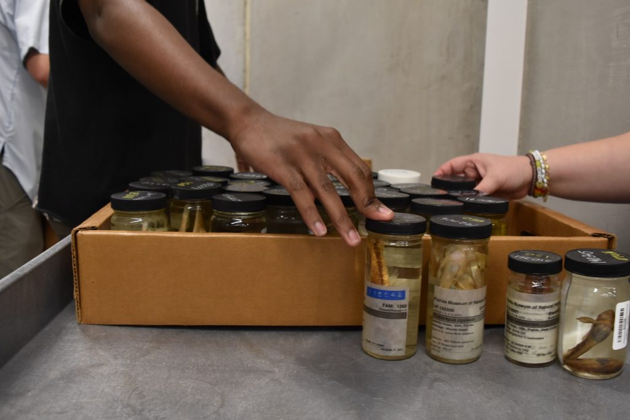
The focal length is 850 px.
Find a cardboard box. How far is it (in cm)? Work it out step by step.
Pixel: (269, 273)
Edges: (76, 285), (613, 246)
Span in pixels = sqrt((613 - 76)**2 + (285 - 246)**2) = 538 px
Actual span ~ 54.8 cm
Distance = focal length * actual span / span in pixels = 850 * 54.8 / 538 = 86.6 cm
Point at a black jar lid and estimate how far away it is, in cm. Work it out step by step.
Pixel: (398, 225)
Edges: (365, 226), (426, 224)
Span in pixels = sqrt((426 - 365)**2 + (226 - 224)**2) = 61 px
Actual span ~ 5.7 cm
Distance = focal length * actual span / span in pixels = 850 * 5.7 / 61 = 79.4 cm
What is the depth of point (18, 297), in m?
0.81
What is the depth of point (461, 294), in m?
0.79
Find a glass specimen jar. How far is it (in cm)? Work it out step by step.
Pixel: (393, 286)
Edges: (388, 359), (398, 213)
Span in pixels = sqrt((398 - 388)**2 + (359 - 213)**2) = 146 px
Actual span ~ 14.0 cm
Distance = focal length * actual span / span in pixels = 850 * 14.0 / 146 = 81.5 cm
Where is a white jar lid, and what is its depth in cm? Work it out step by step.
Pixel: (398, 176)
Edges: (378, 175), (419, 177)
Span in pixels = sqrt((419 - 378)**2 + (177 - 175)**2) = 41 px
Actual span ~ 5.6 cm
Distance = focal length * actual span / span in pixels = 850 * 5.6 / 41 = 116.1 cm
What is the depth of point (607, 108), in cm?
117.0
